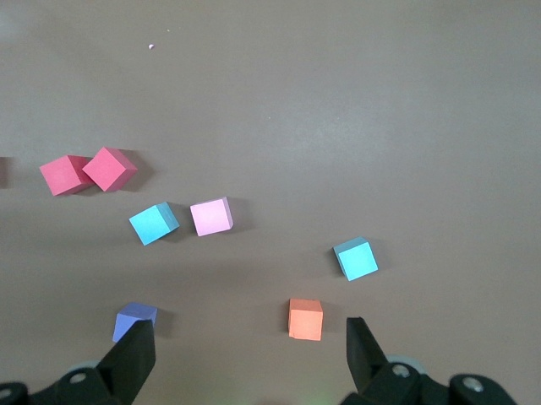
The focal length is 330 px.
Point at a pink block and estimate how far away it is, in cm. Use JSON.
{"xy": [211, 215], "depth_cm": 61.3}
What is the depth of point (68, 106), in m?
0.654
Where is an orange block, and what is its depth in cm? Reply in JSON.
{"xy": [305, 311], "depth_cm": 63.2}
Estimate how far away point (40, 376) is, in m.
0.710
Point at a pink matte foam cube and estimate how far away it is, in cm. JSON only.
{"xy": [110, 169], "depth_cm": 60.8}
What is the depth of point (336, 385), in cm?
70.7
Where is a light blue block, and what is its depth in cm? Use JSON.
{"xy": [353, 253], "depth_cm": 61.7}
